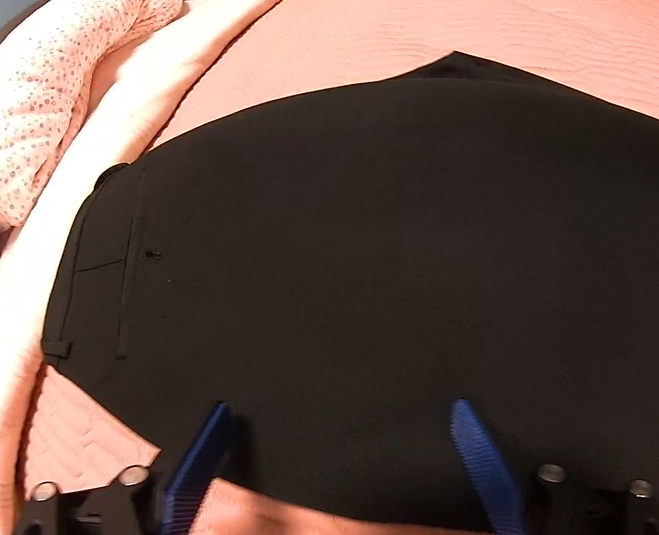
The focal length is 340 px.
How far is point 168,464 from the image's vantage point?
71mm

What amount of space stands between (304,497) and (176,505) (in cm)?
6.6

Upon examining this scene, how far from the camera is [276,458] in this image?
0.400ft

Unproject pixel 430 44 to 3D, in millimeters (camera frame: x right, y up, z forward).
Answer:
(86, 203, 251)

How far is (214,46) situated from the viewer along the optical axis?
17.05 inches

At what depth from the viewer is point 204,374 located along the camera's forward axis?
0.155 m

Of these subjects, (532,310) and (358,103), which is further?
(358,103)

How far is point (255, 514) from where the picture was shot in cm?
11.3

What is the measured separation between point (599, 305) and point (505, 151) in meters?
0.085

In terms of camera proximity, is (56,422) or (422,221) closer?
(422,221)

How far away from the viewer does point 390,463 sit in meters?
0.106

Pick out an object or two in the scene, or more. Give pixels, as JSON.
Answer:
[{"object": "pale pink folded blanket", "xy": [23, 330]}, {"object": "salmon quilted bedspread", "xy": [536, 23]}, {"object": "floral pink pillow", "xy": [62, 102]}]

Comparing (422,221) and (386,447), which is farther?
(422,221)

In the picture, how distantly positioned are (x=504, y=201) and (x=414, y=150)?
0.170 feet

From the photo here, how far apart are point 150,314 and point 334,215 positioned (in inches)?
4.90

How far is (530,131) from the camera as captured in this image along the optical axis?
146 mm

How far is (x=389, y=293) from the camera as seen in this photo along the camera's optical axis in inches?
5.52

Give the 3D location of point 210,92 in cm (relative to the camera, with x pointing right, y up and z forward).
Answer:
(-14.3, 21.6, 36.1)
